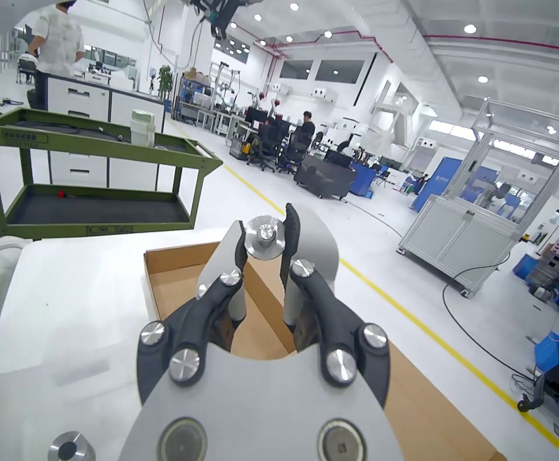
measured depth of the point at (485, 297): 7.6 feet
nearer the camera, the hub seen at (263, 238) or the point at (194, 177): the hub seen at (263, 238)
distance camera to the green cart seen at (100, 173): 4.9 feet
distance from camera to the point at (474, 381): 4.0 feet
the point at (361, 125) or the point at (453, 190) farther away: the point at (361, 125)
the point at (286, 80) depth value: 24.9 feet
the point at (151, 185) camera depth: 5.8 feet
